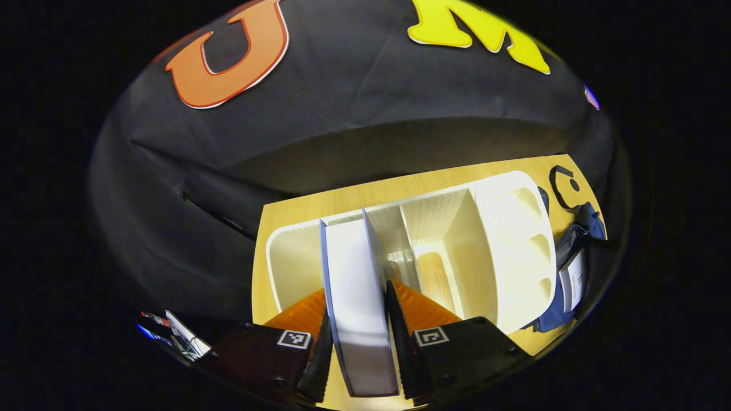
Question: Work out how far the point at (221, 260) is from the book at (354, 297).
Answer: 65.3 cm

Question: Work out how far the point at (420, 321) is from the point at (463, 160).
Answer: 43.2 cm

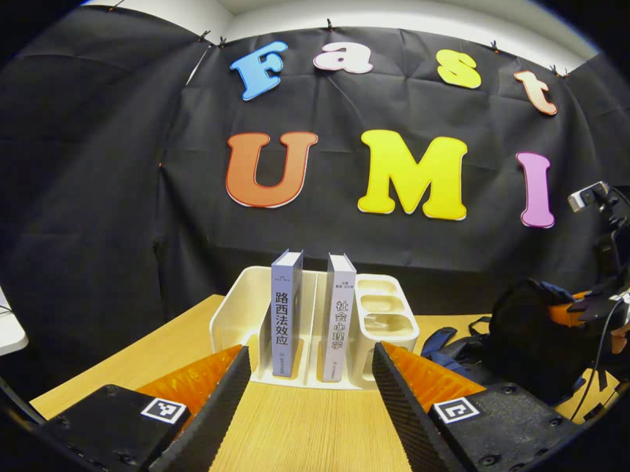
Question: Work out how far the cream plastic bookshelf at (233, 305) is from the point at (506, 265).
Answer: 77.8 cm

Question: Work out how far the pale grey upright book at (340, 316) is from the point at (342, 381).
Answer: 14.8 cm

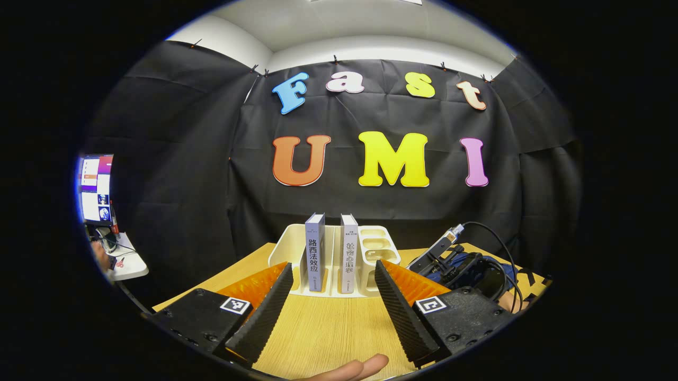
Question: Work out how far the point at (456, 164) is from the shelf at (288, 248).
Answer: 82.3 cm

Question: Work out how far the point at (376, 310) is from the point at (244, 168).
Answer: 87.1 cm

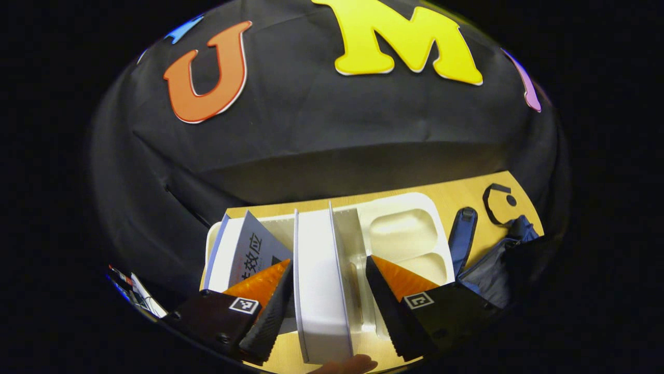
Question: Work out how far the white book at (320, 280) is from the point at (328, 225).
Answer: 5.3 cm

Question: Work out how far the point at (384, 181) is from the bookshelf at (410, 218).
Answer: 22.8 cm

